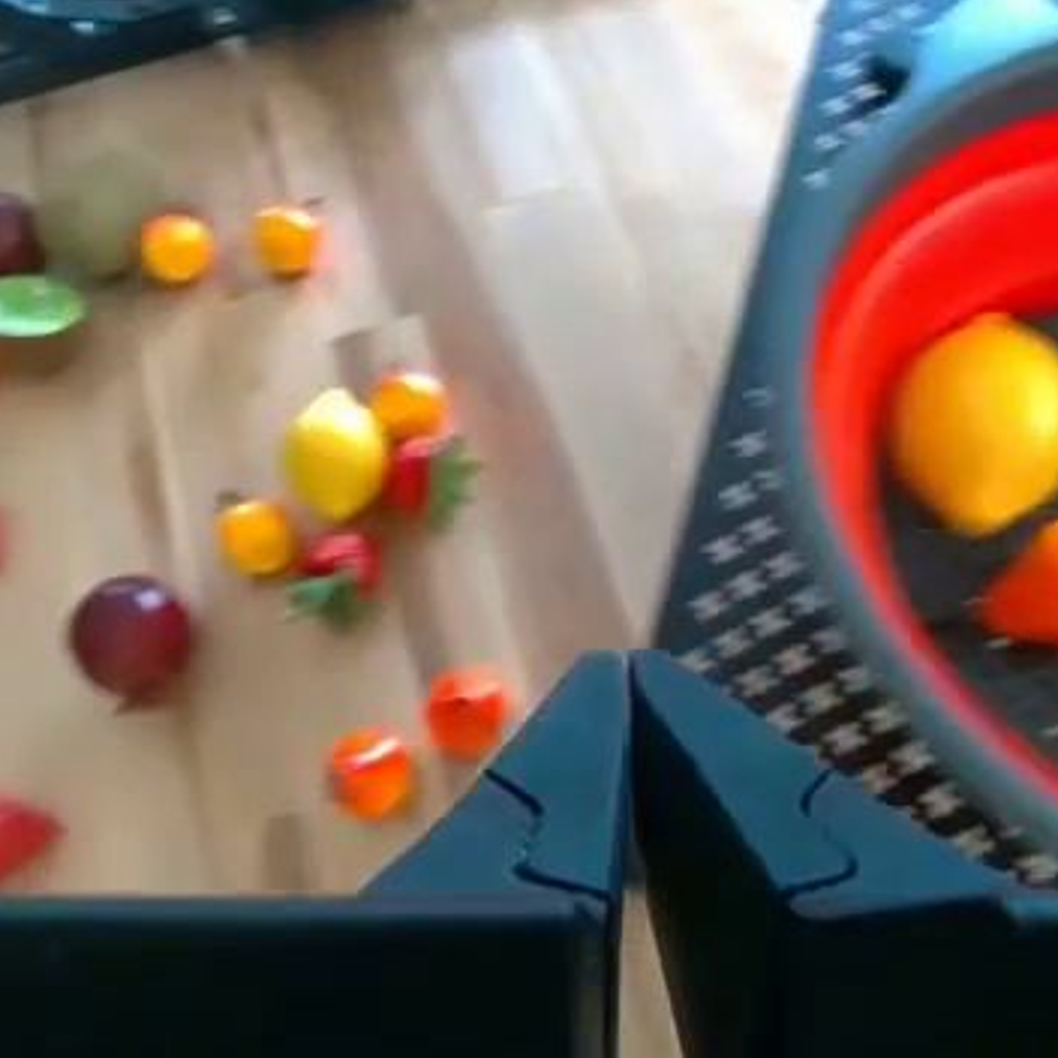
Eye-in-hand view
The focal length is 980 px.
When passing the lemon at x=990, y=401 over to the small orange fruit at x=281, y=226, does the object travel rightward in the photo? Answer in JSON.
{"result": "no"}
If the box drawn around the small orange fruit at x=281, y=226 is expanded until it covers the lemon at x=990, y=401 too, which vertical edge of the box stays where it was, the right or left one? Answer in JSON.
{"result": "left"}
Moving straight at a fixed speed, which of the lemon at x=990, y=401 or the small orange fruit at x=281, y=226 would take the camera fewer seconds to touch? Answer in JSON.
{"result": "the lemon"}
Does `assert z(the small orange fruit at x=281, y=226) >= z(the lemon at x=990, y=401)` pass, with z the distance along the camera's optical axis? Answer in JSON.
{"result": "yes"}
